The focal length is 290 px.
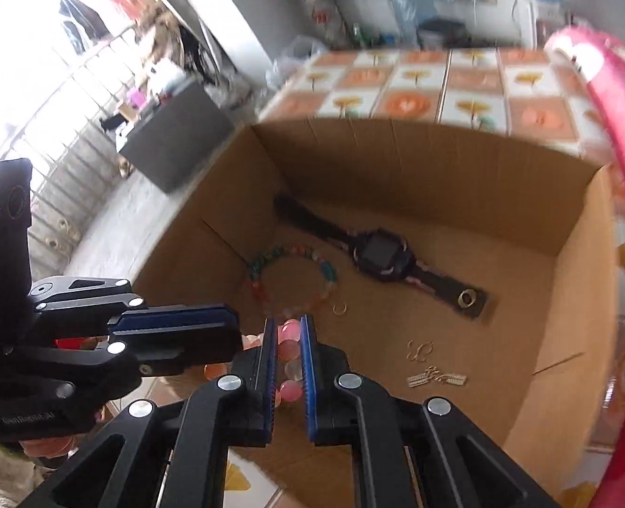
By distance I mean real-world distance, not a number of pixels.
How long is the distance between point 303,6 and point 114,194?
198.0 centimetres

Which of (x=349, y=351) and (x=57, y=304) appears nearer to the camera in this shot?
(x=57, y=304)

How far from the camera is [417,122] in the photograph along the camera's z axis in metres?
0.17

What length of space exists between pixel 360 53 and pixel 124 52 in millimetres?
2417

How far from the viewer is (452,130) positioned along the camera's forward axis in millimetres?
162

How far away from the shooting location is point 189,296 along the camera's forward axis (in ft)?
0.83

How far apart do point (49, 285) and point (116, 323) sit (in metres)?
0.07

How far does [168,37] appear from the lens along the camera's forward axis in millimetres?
1278

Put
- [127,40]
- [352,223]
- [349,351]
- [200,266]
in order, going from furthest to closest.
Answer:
[127,40] → [352,223] → [200,266] → [349,351]

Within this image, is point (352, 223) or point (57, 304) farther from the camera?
point (352, 223)

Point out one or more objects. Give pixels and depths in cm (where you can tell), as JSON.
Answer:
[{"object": "small gold ring", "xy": [339, 311]}, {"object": "cardboard box", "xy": [384, 127], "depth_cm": 19.3}, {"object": "black watch", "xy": [379, 251], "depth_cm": 25.0}, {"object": "multicolour bead bracelet", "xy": [257, 275]}, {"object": "tiled-pattern cloth", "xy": [469, 82], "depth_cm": 34.6}]

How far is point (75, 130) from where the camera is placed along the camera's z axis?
1578mm

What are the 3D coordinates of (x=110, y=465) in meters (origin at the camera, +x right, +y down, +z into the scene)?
(-0.048, 0.053, 0.044)

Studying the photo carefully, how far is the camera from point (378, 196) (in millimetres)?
265

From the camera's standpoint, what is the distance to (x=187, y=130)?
130.9 centimetres

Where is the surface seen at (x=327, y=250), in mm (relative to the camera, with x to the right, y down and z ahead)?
(14, -4, 286)

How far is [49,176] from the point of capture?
1.50 m

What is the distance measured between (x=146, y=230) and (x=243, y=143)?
1.41 meters
